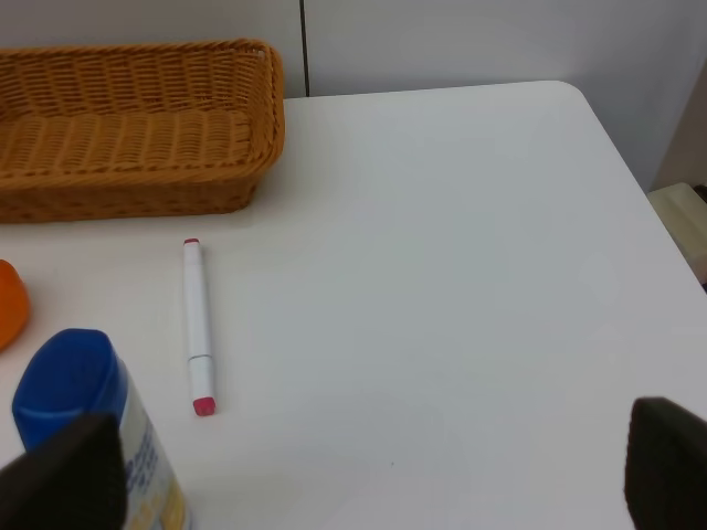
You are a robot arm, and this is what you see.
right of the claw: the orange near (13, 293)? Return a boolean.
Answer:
false
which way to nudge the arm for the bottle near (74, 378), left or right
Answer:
left
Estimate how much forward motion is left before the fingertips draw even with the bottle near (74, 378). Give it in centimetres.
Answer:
11.9 cm
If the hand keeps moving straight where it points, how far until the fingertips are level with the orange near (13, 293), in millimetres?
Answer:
310 mm
